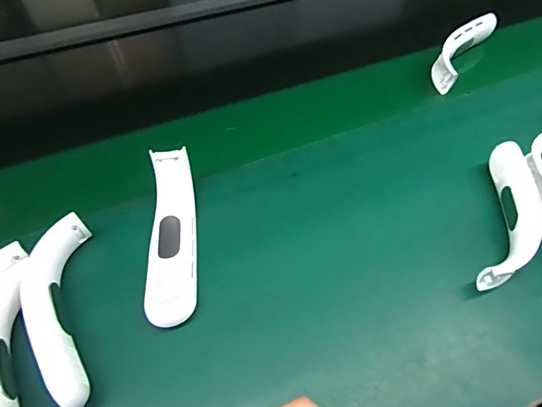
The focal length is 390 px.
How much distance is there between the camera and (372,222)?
0.46m

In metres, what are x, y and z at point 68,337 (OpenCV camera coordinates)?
(-0.191, 0.128, 0.373)

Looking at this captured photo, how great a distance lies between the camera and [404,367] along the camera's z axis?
36.3 centimetres

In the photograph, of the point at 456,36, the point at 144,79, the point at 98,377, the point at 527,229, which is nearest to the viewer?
the point at 98,377

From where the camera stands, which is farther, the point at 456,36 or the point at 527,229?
the point at 456,36

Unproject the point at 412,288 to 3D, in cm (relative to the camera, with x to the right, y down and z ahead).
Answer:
(15.5, 9.3, 41.0)

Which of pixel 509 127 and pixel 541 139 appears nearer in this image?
pixel 541 139

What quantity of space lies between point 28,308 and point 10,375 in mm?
60

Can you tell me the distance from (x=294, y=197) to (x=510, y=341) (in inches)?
11.23

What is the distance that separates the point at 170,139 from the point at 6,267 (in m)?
0.25

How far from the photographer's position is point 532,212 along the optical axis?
0.41 m

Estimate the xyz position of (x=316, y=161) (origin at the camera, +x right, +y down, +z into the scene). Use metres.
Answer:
(0.062, -0.056, 0.519)

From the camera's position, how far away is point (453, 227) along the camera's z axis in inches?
17.81

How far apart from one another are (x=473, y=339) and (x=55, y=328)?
1.343 ft

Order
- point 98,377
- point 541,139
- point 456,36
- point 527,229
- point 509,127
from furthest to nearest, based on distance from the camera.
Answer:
point 456,36 > point 509,127 > point 541,139 > point 527,229 > point 98,377

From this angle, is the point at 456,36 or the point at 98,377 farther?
the point at 456,36

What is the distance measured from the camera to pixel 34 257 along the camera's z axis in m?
0.41

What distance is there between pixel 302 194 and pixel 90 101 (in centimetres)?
144.2

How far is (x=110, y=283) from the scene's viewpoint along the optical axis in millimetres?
433

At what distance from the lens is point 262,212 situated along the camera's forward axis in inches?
18.73

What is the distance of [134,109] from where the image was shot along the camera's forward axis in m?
1.69

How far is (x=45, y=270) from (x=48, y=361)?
0.10m

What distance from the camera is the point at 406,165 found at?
1.654 ft
